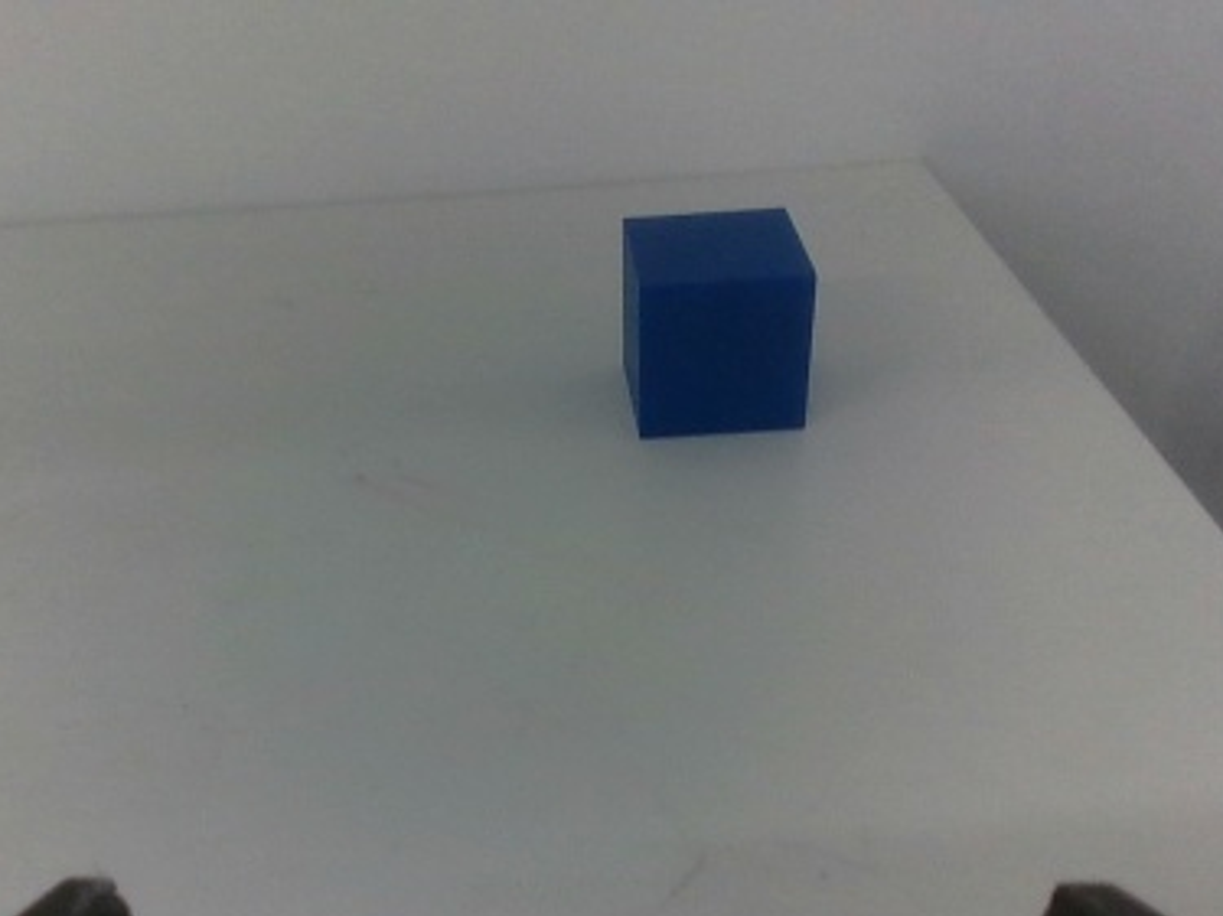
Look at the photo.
How wide is the blue cube at pixel (715,262), so I know how far to open the claw?
=> 5.4 centimeters.
For this image, determine the depth of the blue cube at pixel (715,262).
=> 43.0 centimeters.
